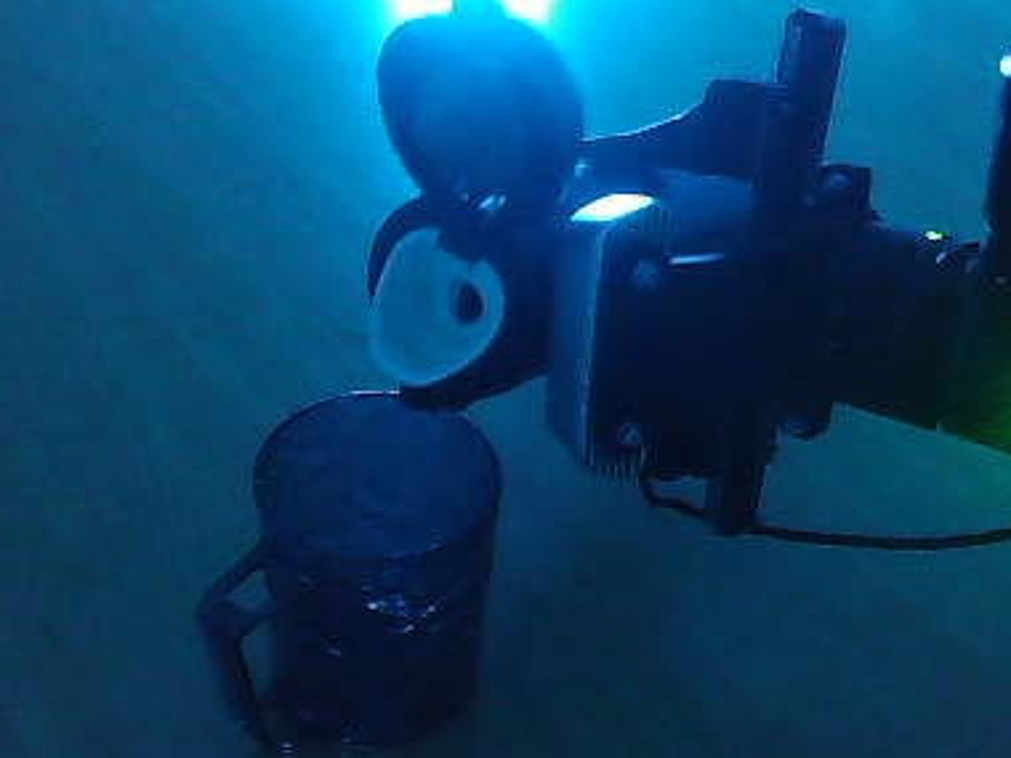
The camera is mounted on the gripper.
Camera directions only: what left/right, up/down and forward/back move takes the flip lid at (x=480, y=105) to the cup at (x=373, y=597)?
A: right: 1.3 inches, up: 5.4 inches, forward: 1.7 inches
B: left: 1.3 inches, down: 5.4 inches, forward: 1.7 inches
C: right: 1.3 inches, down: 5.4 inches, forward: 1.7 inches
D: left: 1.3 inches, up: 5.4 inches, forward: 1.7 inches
B
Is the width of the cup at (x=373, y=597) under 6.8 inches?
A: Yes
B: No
A
